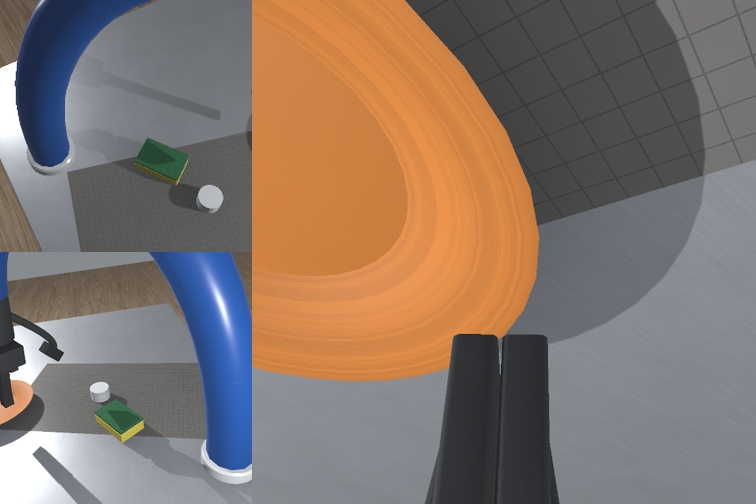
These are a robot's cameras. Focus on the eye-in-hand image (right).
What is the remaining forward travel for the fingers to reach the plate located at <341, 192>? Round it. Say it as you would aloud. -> six centimetres
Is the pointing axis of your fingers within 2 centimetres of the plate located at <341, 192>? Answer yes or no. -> no
